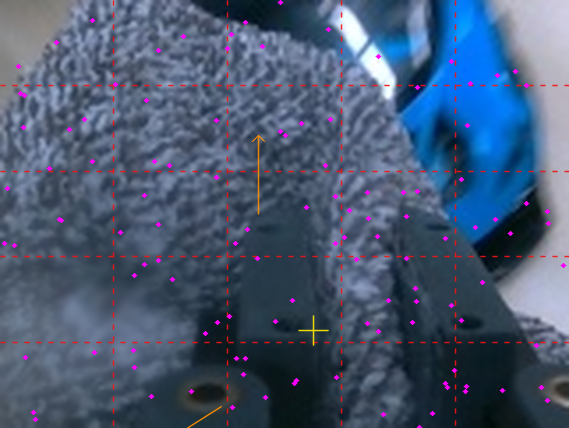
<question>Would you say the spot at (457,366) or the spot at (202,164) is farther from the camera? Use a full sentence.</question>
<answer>Between the spot at (457,366) and the spot at (202,164), the more distant from the lens is the spot at (202,164).</answer>
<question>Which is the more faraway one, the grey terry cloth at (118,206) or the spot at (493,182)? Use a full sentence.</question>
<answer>Comparing the grey terry cloth at (118,206) with the spot at (493,182), the object at greater depth is the spot at (493,182).</answer>
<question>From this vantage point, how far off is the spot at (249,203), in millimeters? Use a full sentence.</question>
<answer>The z-distance from the camera to the spot at (249,203) is 96mm.</answer>
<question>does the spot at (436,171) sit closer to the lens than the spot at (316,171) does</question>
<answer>no</answer>
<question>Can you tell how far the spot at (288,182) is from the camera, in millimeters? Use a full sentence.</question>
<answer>In camera coordinates, the spot at (288,182) has a depth of 98mm.</answer>
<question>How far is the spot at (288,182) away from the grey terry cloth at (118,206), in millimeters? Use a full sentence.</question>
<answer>The spot at (288,182) and the grey terry cloth at (118,206) sit about 21mm from each other.</answer>
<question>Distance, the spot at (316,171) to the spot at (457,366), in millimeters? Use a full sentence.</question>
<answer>The vector from the spot at (316,171) to the spot at (457,366) has a length of 34mm.</answer>
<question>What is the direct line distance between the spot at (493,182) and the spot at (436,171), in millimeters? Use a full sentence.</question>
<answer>Between the spot at (493,182) and the spot at (436,171), the distance is 10mm.</answer>
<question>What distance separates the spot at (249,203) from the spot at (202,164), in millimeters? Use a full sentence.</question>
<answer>The estimated distance from the spot at (202,164) to the spot at (249,203) is 7mm.</answer>
